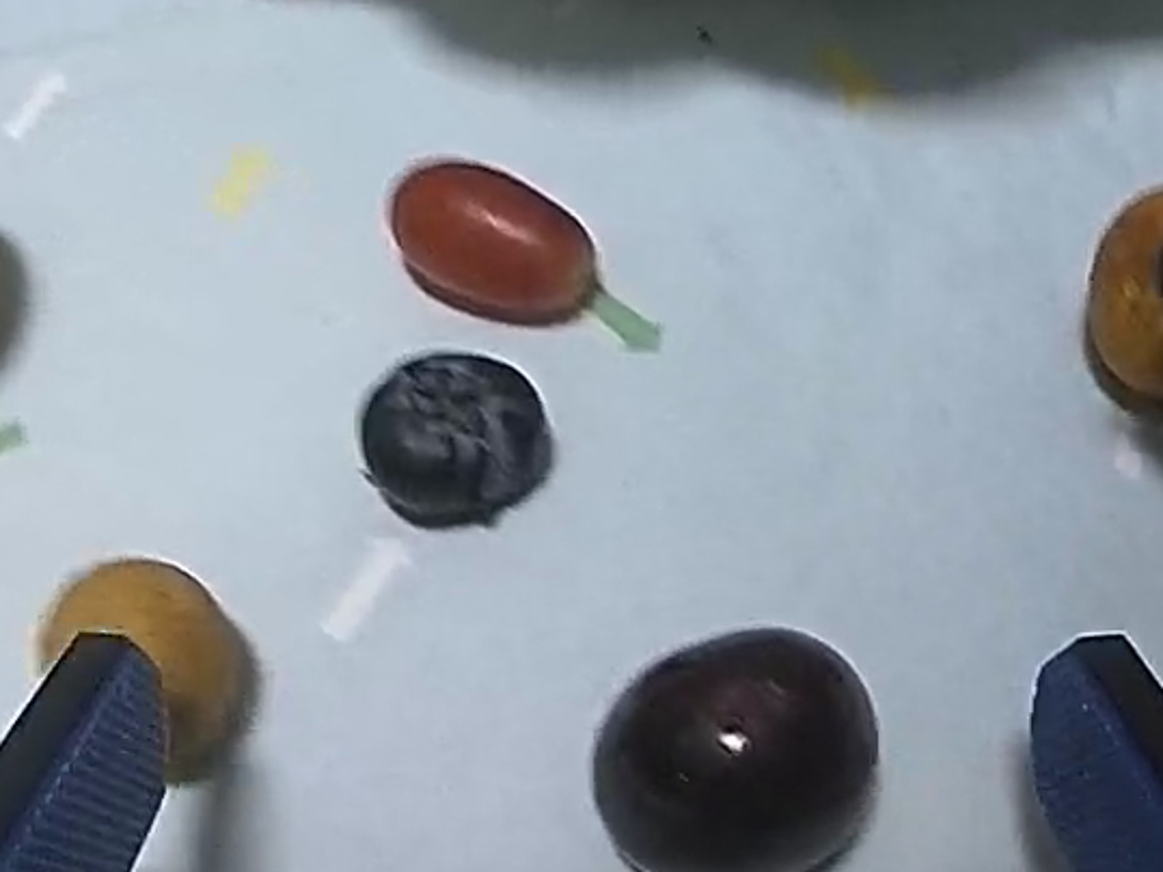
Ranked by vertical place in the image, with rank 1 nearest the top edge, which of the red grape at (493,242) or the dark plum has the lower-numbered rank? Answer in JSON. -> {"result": "the red grape"}
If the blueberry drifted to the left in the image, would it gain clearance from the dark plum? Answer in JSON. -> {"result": "yes"}
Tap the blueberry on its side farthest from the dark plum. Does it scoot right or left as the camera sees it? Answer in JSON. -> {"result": "right"}
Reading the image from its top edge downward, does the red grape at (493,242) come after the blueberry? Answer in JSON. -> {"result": "no"}
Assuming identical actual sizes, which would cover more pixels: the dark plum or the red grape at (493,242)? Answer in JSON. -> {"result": "the dark plum"}
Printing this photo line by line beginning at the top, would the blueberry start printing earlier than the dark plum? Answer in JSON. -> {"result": "yes"}
